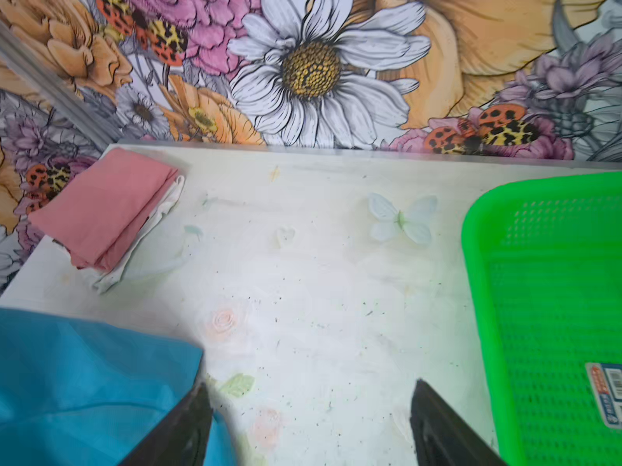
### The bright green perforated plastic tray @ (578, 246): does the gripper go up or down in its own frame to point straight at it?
down

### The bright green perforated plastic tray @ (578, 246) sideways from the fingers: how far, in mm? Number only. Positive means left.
-319

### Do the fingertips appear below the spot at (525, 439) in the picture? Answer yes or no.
no

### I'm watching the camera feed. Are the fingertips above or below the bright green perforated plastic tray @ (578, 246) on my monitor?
below

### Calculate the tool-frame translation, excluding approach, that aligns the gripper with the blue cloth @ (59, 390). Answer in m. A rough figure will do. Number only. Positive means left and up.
+0.24, -0.14

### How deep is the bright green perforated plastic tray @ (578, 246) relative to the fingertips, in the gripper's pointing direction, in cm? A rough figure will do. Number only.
22

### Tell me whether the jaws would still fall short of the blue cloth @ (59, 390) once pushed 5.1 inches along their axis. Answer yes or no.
no

